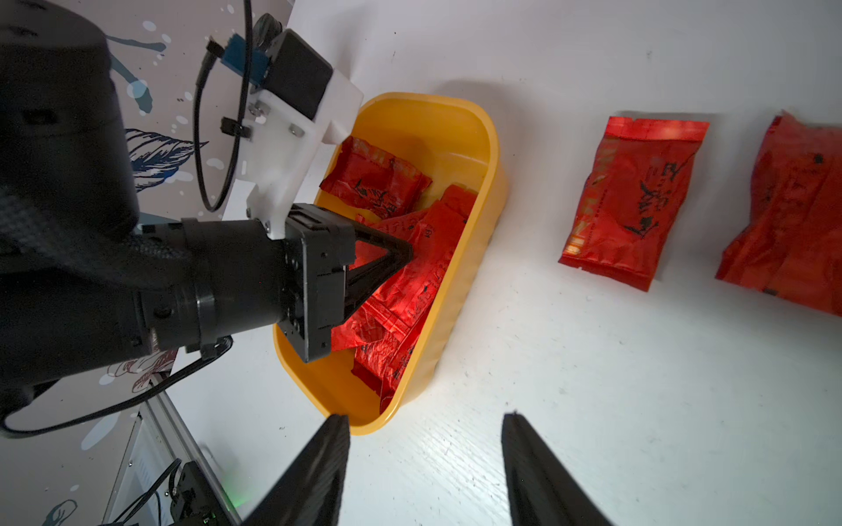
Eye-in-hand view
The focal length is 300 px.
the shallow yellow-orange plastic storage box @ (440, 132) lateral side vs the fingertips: Right.
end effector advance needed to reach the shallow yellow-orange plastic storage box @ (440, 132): 22 cm.
